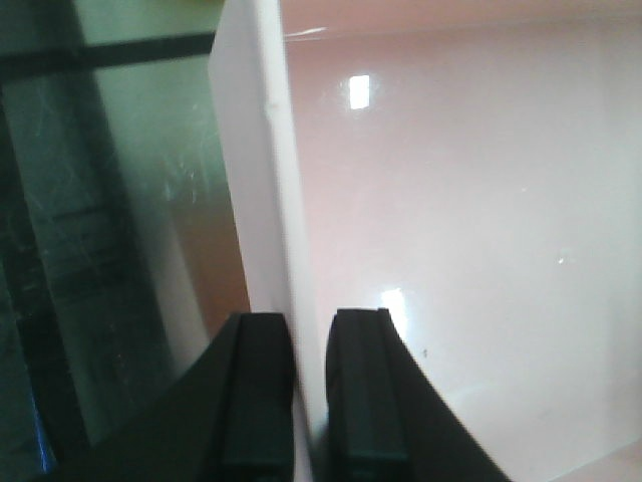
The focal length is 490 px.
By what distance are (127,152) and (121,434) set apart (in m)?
0.23

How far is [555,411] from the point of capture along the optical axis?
23.6cm

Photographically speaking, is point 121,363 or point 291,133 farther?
point 121,363

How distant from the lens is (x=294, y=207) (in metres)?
0.09

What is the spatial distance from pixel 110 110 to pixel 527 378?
0.26 metres

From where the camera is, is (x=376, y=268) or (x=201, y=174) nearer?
(x=376, y=268)

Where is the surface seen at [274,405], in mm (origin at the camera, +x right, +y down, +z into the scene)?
(-6, 30, 81)

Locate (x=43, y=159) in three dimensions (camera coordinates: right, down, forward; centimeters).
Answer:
(-14.2, -3.2, 26.5)

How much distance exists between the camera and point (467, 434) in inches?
2.80

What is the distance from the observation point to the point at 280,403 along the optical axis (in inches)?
3.20

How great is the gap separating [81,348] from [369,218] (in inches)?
5.91

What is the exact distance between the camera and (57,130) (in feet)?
0.90

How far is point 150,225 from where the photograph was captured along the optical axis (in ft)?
0.91

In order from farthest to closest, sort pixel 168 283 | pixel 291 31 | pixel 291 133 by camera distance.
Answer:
pixel 168 283 → pixel 291 31 → pixel 291 133

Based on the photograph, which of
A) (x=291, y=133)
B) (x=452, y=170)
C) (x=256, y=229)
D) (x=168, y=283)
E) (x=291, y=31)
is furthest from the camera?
(x=168, y=283)

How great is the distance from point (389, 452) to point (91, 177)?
0.24 metres

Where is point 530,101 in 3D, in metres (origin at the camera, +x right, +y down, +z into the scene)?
(0.101, -0.054, 0.229)

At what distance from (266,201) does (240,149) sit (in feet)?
0.12

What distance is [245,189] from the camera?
0.15 meters

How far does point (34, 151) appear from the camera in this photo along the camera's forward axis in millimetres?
266

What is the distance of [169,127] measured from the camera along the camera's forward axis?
298 millimetres

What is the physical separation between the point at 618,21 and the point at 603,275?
0.411ft
